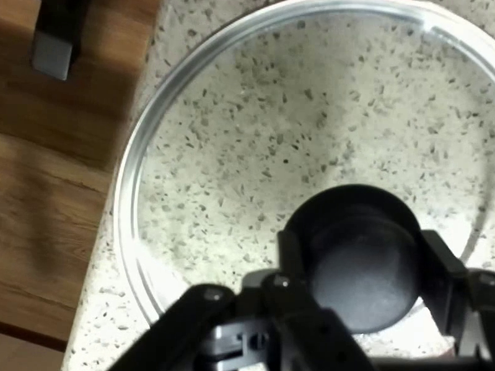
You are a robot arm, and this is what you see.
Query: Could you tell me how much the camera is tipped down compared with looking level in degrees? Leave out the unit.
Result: 79
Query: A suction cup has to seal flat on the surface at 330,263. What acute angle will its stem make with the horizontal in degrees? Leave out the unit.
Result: 74
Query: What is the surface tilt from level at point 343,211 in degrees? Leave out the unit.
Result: 71
